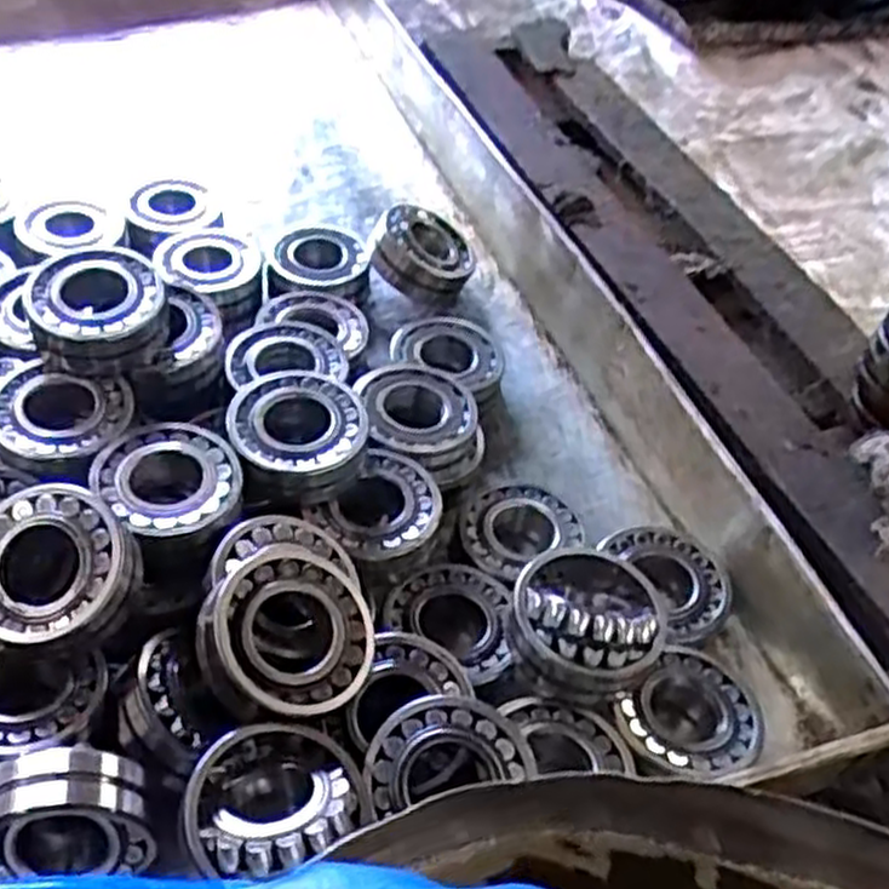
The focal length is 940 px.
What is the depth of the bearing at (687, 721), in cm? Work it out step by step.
Endpoints: (652, 668), (750, 765)
Actual size ≈ 10.4 cm
Size in the image = √((750 - 652)² + (765 - 668)²) = 138 px
Distance from the camera = focal length × actual size / size in the image = 940 × 10.4 / 138 = 70.8 cm
